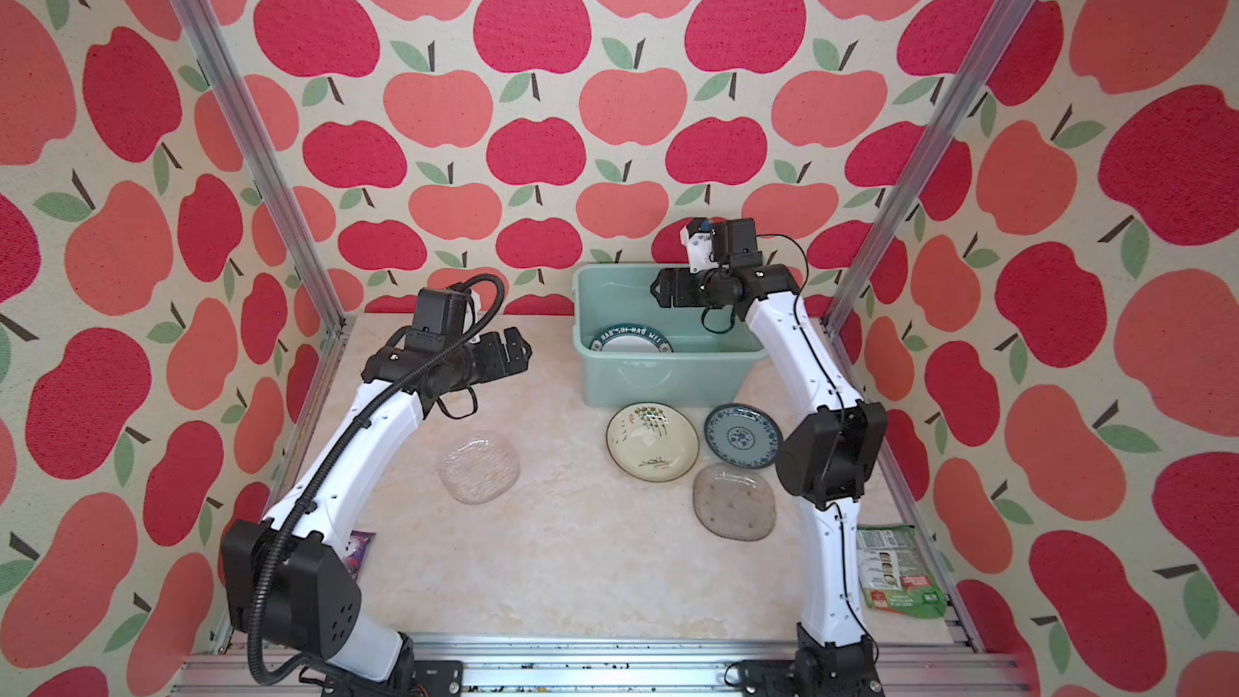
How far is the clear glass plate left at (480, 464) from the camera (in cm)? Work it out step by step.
Edge pixels: (451, 492), (508, 435)
True size ≈ 14.9 cm
Apparent size = √((508 - 451)² + (492 - 435)²) = 81 px
Focal length ≈ 520 px
Distance = focal length · true size / apparent size = 520 · 14.9 / 81 = 95.7 cm
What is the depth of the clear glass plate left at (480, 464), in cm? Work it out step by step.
Edge pixels: (452, 436), (507, 491)
True size ≈ 15.3 cm
Apparent size = √((507 - 452)² + (491 - 436)²) = 78 px
Distance = focal length · true size / apparent size = 520 · 15.3 / 78 = 102.0 cm
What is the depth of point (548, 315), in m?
1.263
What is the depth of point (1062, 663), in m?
0.698
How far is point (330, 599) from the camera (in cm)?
43.5
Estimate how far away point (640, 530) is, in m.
0.910
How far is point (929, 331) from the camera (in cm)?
95.6
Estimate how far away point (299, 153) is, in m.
0.960
